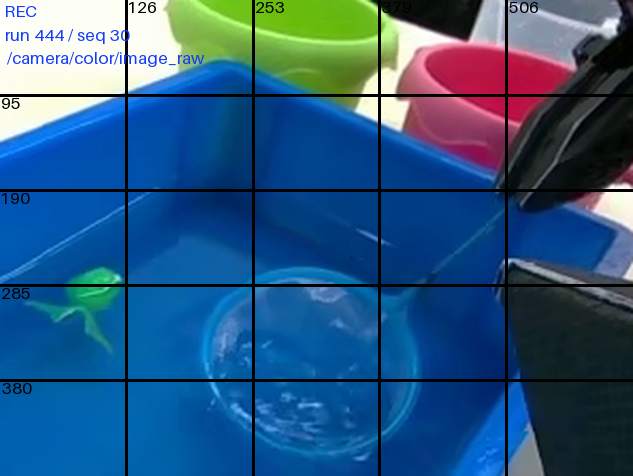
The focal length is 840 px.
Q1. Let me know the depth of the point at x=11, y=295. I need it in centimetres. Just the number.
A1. 28.9

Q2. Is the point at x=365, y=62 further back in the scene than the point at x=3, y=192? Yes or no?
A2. Yes.

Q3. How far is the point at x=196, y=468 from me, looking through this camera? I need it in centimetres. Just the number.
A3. 25.2

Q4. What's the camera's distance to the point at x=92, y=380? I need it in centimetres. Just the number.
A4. 27.3

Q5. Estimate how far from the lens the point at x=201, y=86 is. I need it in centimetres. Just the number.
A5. 35.2

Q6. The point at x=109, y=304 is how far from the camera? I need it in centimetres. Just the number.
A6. 31.2

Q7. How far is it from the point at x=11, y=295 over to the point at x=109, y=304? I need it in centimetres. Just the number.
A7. 3.9

